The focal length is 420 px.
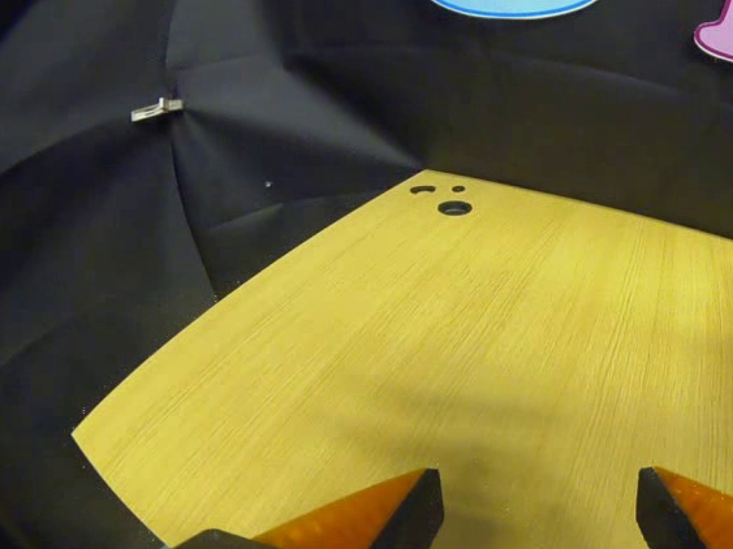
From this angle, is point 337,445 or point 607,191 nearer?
point 337,445

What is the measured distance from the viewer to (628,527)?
0.20m

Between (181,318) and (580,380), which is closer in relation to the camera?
(580,380)

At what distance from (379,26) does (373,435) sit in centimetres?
64.4

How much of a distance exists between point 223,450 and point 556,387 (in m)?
0.30

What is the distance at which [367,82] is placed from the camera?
66.6 cm

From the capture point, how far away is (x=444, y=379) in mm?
353

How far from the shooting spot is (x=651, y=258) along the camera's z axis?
0.47 metres

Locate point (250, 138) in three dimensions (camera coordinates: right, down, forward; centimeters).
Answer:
(-24.9, -29.2, 76.9)

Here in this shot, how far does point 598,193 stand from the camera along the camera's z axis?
565 millimetres

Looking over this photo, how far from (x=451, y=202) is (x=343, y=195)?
0.833 ft

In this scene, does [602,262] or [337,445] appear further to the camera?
[602,262]

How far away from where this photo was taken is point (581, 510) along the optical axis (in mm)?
219

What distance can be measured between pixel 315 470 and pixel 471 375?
166 millimetres

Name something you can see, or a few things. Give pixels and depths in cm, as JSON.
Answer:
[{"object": "light wood-grain table", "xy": [507, 333], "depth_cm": 39.2}]

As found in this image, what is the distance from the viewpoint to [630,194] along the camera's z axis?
52.8cm

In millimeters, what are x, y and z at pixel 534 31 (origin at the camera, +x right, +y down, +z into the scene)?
(185, -380, 447)

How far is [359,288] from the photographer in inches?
19.44
